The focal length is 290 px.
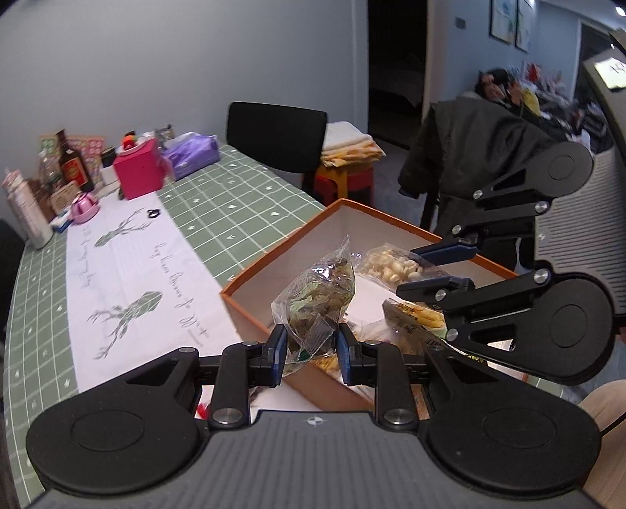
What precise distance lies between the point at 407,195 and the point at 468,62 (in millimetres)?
1941

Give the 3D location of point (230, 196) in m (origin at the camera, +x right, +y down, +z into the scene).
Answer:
(-0.187, -0.144, 0.621)

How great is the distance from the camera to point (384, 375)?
8.1cm

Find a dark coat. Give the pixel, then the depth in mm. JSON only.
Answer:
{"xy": [469, 156], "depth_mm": 601}

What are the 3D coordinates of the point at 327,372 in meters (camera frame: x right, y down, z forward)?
(0.010, 0.084, 0.212)

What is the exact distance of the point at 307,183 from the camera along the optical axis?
31.59 inches

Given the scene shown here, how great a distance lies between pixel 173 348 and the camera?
35.6 cm

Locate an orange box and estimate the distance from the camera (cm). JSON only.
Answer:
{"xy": [284, 246], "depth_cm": 32.9}

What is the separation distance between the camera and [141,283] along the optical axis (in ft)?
1.47

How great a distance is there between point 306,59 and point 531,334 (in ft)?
4.29

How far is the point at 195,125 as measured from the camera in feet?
3.06

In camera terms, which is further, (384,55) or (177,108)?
(384,55)

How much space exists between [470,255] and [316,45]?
1272mm

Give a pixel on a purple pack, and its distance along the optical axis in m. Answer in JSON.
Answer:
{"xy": [192, 155], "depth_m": 0.702}

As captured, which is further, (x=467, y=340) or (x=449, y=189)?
(x=449, y=189)

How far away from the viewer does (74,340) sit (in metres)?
0.36

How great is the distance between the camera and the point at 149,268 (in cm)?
47.1

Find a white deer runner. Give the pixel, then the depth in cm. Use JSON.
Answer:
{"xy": [129, 274], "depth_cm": 46.5}

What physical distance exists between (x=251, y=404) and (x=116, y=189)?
2.596ft

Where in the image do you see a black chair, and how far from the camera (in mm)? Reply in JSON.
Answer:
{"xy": [277, 137], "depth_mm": 754}

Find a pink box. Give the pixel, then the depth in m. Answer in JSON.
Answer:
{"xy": [139, 172], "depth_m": 0.636}

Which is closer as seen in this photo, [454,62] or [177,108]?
[177,108]

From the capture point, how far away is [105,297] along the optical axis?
0.43 m
